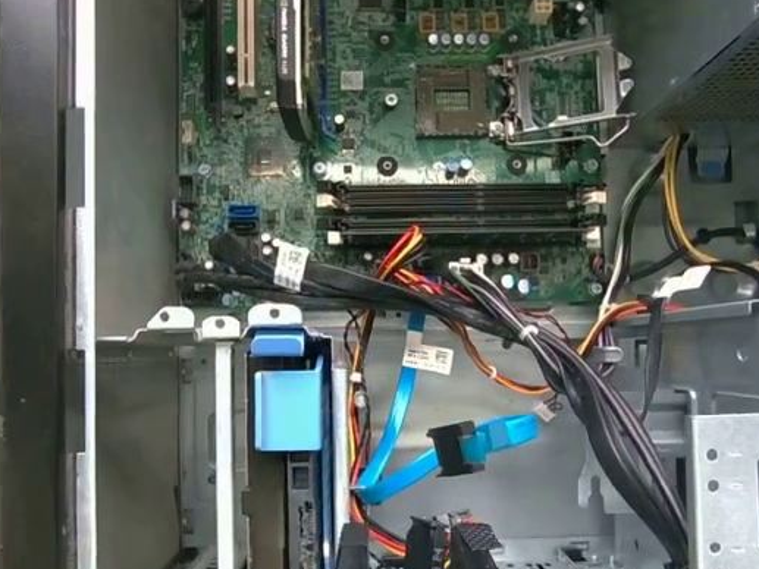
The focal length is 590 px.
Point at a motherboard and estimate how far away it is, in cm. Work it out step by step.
Pixel: (360, 104)
Opposite edges: (181, 129), (608, 138)
Span in pixels = √((608 - 181)² + (138 - 129)²) = 427 px
Real span ≈ 24.2 cm
Distance = focal length × real span / span in pixels = 590 × 24.2 / 427 = 33.4 cm
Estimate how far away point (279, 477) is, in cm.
19.5
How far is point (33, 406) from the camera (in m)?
0.173
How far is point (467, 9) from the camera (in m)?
0.341
